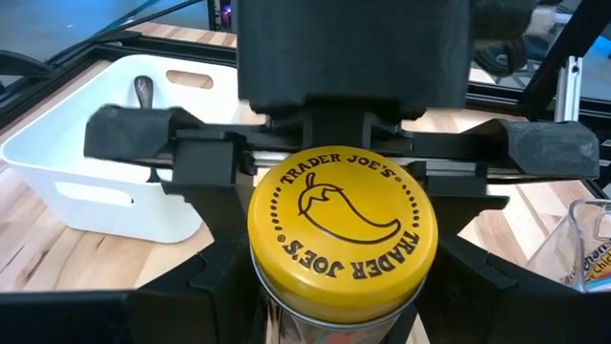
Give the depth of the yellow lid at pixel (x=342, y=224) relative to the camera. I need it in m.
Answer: Roughly 0.075 meters.
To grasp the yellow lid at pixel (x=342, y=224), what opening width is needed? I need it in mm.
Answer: Roughly 45 millimeters.
